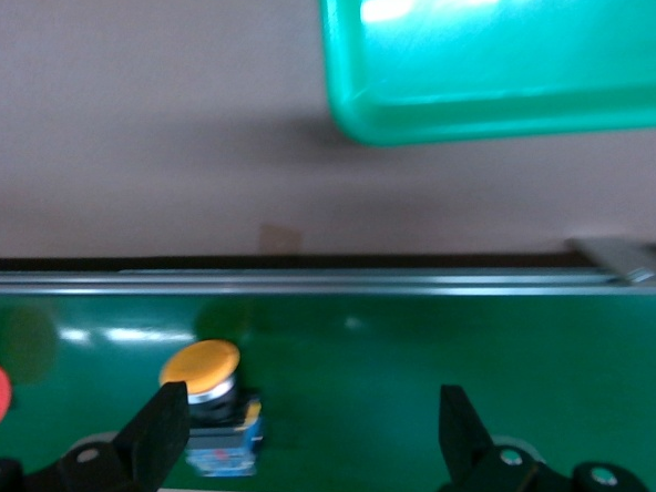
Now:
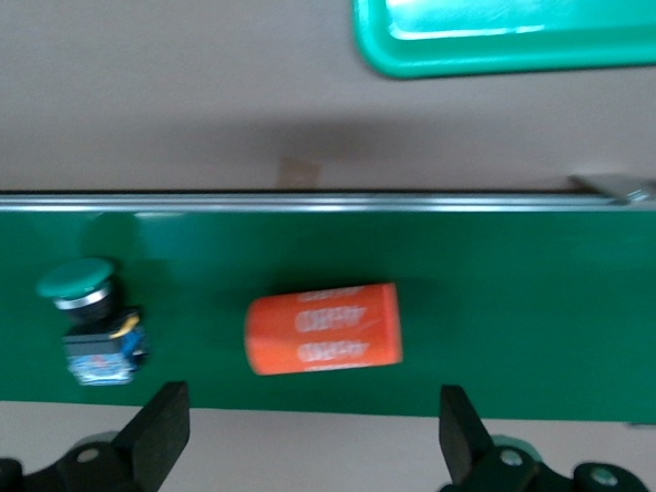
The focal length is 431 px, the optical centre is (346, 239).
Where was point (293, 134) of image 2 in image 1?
[273, 201]
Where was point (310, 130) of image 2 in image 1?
[291, 196]
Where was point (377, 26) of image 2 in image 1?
[355, 94]
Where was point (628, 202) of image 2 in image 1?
[630, 282]
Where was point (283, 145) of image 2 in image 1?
[263, 212]
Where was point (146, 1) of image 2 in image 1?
[116, 71]
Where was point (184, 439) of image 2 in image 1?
on the gripper
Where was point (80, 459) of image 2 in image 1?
on the gripper
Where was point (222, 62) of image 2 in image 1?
[196, 130]
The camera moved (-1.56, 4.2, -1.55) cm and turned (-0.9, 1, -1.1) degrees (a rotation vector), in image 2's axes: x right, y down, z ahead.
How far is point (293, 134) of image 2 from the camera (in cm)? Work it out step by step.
Match in image 1: (273, 201)
Lens distortion: small
Corrected for the turn = (273, 201) rotated by (0.9, -1, 1.1) degrees = (266, 193)
Parallax in y = 193 - 134 = 59 px
Pixels from centre = 193 - 239 = -46 px
Depth = (focal length * move down - pixels from centre * move ahead) / parallax = (431 * 4.2 - (-46) * (-1.55)) / 59 = (1810.2 - 71.3) / 59 = 1738.9 / 59 = 29.5 cm
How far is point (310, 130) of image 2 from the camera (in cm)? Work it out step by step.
Match in image 1: (291, 196)
Lens distortion: small
Corrected for the turn = (291, 196) rotated by (0.9, -1, 1.1) degrees = (284, 188)
Parallax in y = 188 - 130 = 58 px
Pixels from centre = 188 - 239 = -51 px
Depth = (focal length * move down - pixels from centre * move ahead) / parallax = (431 * 4.2 - (-51) * (-1.55)) / 58 = (1810.2 - 79.05) / 58 = 1731.15 / 58 = 29.8 cm
